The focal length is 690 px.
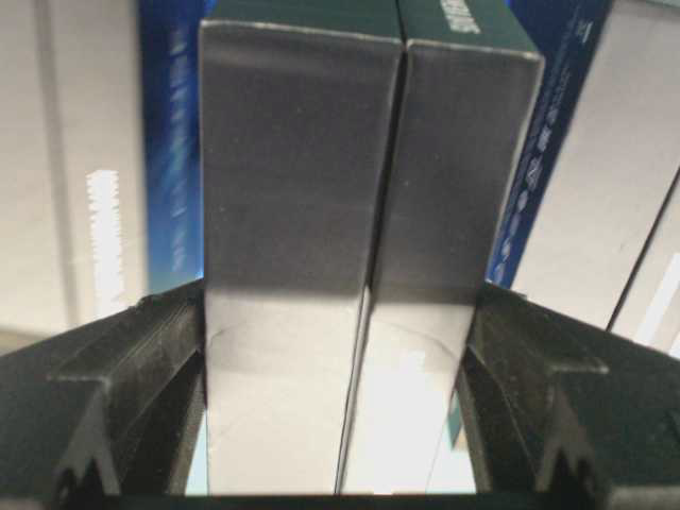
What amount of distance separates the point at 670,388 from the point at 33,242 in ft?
0.518

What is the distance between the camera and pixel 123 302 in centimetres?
19.4

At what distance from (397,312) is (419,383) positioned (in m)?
0.019

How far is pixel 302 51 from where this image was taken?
0.315 feet

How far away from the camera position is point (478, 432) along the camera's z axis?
0.128 m

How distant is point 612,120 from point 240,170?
3.94 inches

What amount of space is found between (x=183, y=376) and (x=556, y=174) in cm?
10.2

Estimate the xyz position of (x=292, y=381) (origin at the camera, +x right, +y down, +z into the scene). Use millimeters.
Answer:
(-9, 23, 136)

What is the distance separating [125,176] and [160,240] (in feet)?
0.102

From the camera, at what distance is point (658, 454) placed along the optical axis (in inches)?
3.07

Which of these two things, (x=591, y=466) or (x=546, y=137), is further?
(x=546, y=137)

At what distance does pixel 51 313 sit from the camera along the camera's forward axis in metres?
0.195

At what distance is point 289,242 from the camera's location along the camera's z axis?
114mm

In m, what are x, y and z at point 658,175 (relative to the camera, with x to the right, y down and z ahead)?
(0.079, -0.022, 0.170)

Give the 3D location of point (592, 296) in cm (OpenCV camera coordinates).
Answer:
(7.0, 0.9, 18.9)

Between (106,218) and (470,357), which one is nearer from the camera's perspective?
(470,357)

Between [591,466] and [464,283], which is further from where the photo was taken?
[464,283]

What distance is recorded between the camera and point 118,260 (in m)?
0.187

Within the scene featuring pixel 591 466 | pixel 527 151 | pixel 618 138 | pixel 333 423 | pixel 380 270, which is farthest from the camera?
pixel 527 151

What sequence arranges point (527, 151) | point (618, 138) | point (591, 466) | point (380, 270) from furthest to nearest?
point (527, 151), point (618, 138), point (380, 270), point (591, 466)

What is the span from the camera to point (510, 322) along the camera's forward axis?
0.115 metres

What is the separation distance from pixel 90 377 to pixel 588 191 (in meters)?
0.130

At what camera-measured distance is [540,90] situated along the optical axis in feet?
0.617
